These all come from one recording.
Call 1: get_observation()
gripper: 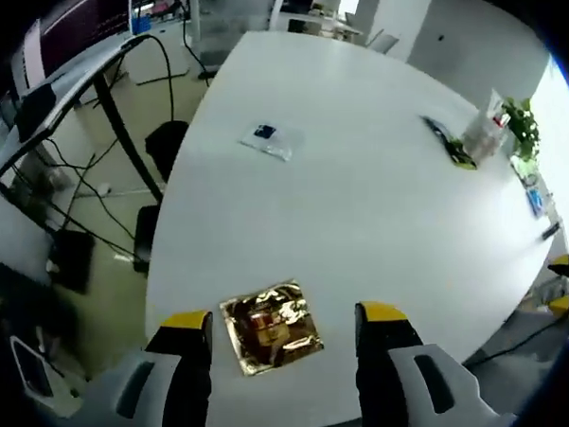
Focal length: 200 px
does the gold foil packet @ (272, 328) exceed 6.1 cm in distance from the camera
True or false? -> True.
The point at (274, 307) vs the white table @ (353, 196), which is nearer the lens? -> point at (274, 307)
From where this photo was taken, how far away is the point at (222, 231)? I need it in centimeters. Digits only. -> 17
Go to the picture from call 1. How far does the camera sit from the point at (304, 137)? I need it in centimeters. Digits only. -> 23
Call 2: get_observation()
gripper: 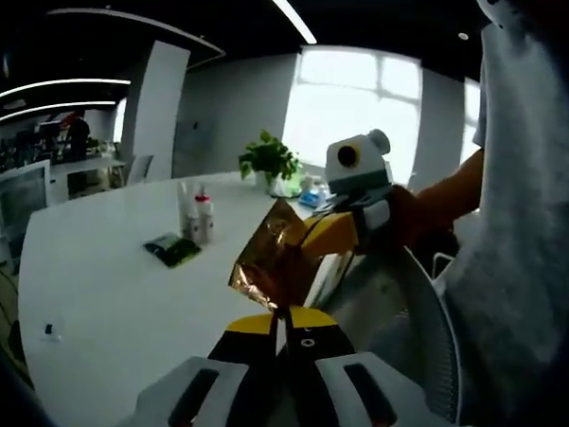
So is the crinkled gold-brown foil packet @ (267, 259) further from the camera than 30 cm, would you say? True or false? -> False.
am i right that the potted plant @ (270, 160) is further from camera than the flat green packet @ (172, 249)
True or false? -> True.
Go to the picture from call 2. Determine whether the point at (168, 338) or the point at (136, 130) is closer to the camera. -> point at (168, 338)
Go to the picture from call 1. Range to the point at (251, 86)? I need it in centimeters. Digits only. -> 29
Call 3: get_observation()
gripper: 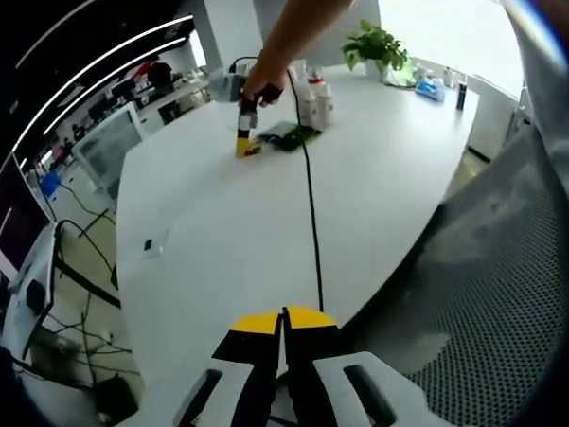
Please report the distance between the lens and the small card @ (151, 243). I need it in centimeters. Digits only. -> 32
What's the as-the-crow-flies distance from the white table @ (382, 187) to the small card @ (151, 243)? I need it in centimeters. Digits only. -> 43
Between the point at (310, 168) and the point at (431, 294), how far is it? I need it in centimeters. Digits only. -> 30
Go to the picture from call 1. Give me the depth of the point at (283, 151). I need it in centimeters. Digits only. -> 22
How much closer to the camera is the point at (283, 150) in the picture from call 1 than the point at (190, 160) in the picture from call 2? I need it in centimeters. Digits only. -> 312
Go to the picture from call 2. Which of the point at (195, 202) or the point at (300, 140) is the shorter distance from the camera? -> point at (195, 202)
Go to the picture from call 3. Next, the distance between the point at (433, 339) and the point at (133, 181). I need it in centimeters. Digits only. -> 81
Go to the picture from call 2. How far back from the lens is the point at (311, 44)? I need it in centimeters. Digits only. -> 210
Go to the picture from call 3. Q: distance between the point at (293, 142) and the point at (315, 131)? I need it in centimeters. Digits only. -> 7
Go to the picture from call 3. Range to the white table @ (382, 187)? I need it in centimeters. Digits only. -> 31
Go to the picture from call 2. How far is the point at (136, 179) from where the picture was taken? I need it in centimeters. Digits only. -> 150
